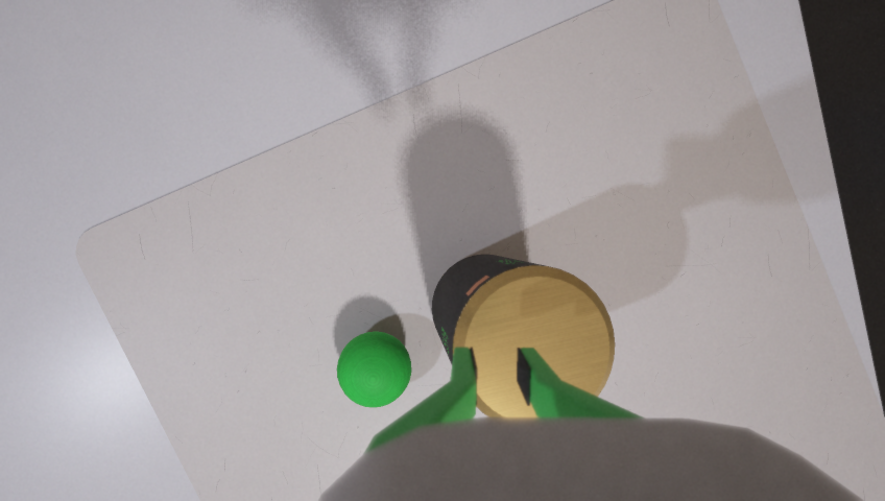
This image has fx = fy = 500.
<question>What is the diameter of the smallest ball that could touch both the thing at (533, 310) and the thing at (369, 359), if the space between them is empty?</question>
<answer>0.8 inches</answer>
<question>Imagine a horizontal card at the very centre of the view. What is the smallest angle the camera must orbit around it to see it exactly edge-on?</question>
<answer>84 degrees</answer>
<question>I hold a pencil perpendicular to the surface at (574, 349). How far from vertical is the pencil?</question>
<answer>0 degrees</answer>
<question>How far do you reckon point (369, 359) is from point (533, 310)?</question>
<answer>4.4 inches</answer>
